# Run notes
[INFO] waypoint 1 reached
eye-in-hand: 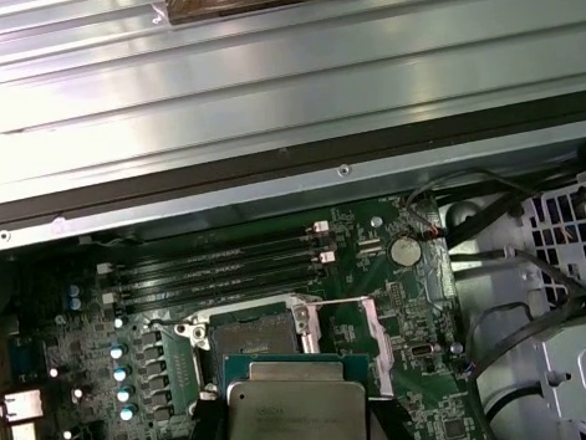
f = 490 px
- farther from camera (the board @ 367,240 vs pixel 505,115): the board @ 367,240
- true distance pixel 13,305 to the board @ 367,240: 0.243 metres
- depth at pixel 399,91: 0.378 metres
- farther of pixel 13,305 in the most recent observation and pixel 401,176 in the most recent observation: pixel 13,305 in the most recent observation
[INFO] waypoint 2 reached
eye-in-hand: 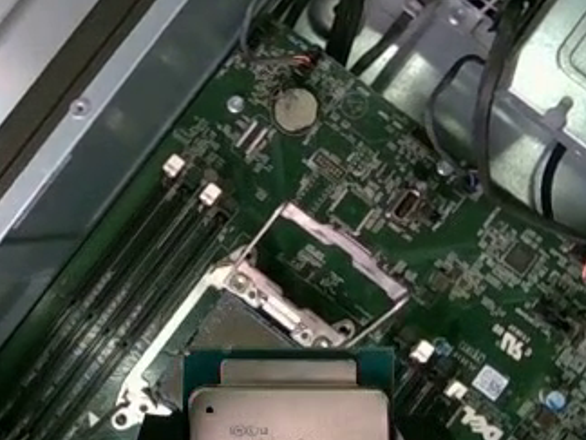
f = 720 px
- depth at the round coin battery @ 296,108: 0.325 metres
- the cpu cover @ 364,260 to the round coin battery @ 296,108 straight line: 0.076 metres
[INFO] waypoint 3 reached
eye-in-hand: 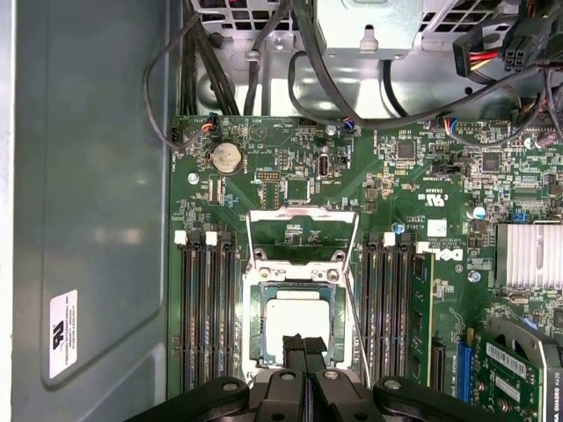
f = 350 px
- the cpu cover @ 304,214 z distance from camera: 0.236 metres
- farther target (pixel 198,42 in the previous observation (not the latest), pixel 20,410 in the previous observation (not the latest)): pixel 20,410 in the previous observation (not the latest)
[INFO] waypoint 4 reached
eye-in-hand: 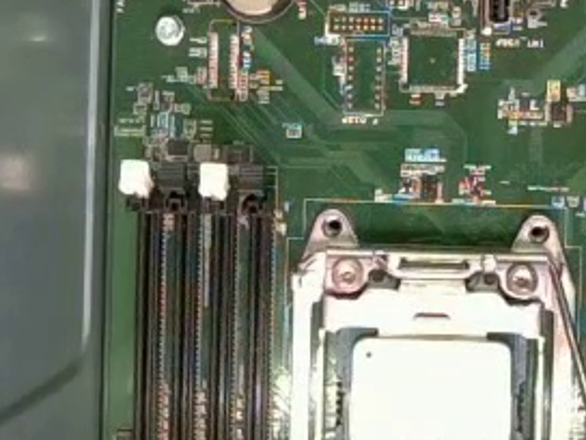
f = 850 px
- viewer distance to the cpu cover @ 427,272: 0.225 metres
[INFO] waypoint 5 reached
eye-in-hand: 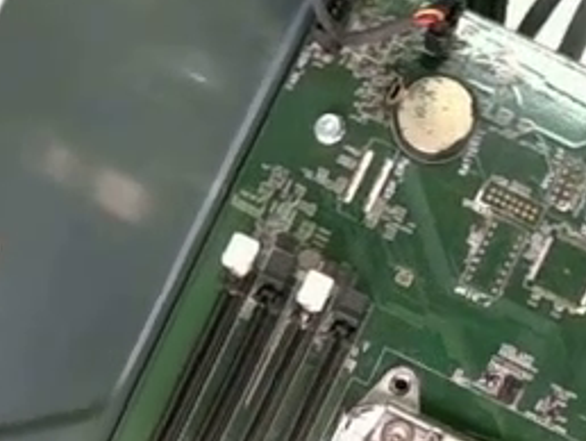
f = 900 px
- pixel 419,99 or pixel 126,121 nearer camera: pixel 126,121
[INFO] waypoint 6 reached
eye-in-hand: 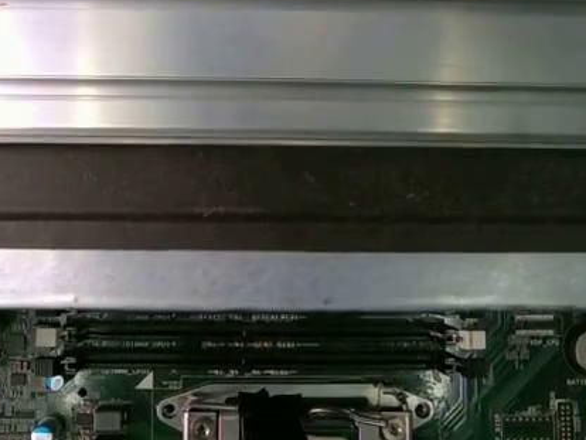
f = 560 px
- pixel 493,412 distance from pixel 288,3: 0.184 metres
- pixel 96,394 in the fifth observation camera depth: 0.220 metres
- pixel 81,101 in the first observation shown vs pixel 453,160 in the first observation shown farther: pixel 81,101 in the first observation shown
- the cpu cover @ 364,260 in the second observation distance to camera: 0.332 metres
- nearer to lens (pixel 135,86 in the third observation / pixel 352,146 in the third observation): pixel 135,86 in the third observation
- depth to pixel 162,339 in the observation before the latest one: 0.240 metres
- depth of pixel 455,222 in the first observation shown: 0.363 metres
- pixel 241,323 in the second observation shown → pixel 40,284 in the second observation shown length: 0.093 metres
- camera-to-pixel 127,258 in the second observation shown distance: 0.328 metres
